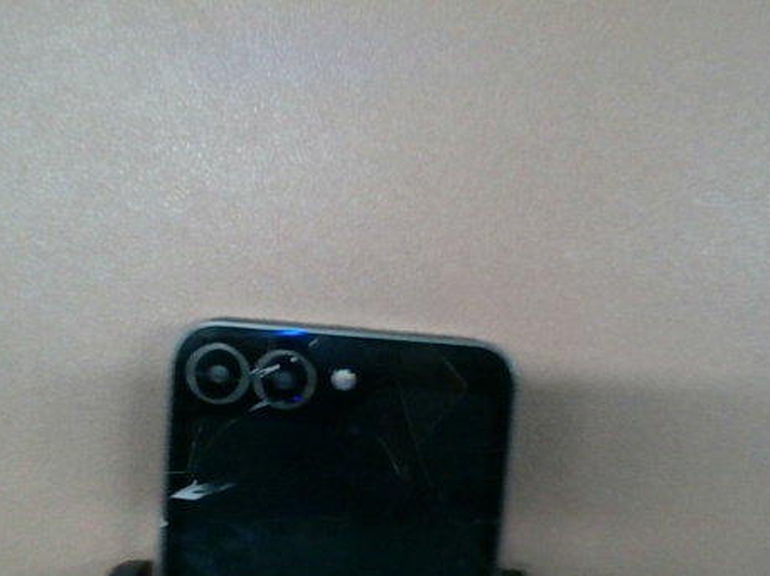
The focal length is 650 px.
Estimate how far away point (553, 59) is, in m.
0.143
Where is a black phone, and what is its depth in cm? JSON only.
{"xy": [334, 484], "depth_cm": 13.3}
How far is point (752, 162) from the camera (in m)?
0.148
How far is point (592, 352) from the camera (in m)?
0.150
